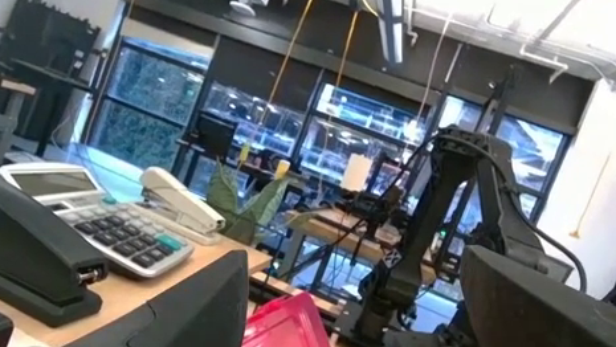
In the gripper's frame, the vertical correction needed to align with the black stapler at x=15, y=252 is 0.06 m down.
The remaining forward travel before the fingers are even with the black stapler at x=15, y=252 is 0.13 m.
